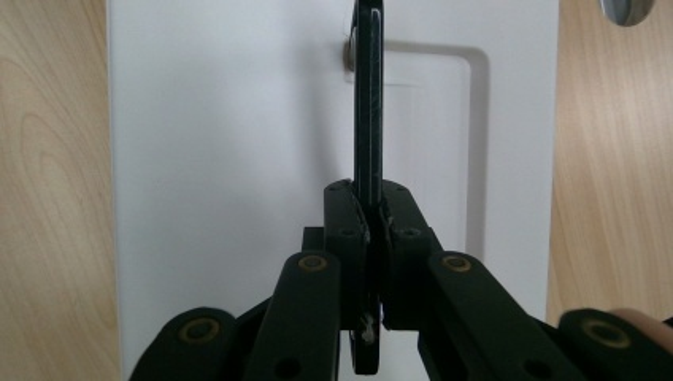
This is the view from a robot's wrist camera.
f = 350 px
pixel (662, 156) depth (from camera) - 25 centimetres.
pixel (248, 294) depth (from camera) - 20 centimetres.
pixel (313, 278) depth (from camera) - 7 centimetres.
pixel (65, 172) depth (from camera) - 19 centimetres.
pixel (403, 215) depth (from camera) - 9 centimetres.
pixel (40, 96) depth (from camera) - 18 centimetres.
